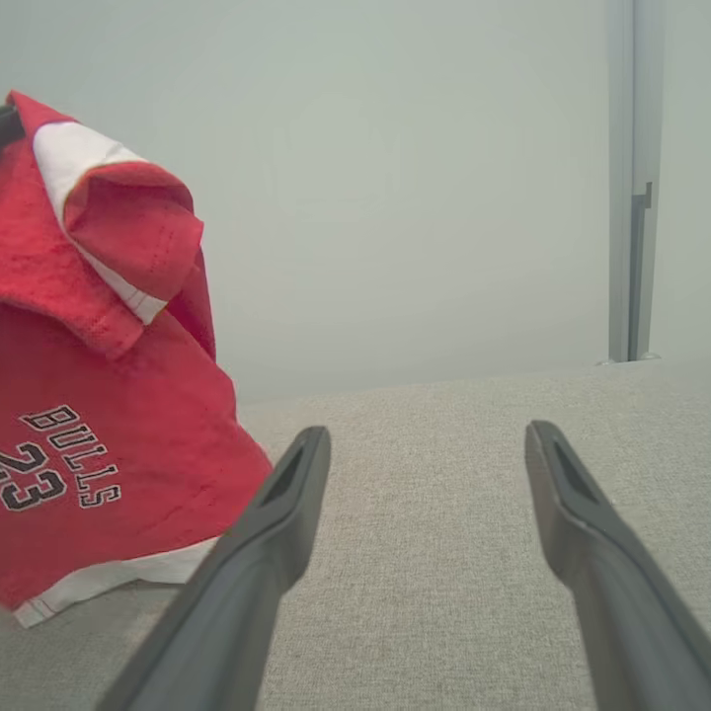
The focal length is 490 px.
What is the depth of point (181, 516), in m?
0.270
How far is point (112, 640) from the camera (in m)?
0.258
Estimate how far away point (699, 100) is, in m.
0.608
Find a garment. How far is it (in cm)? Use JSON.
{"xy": [76, 435], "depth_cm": 24.1}
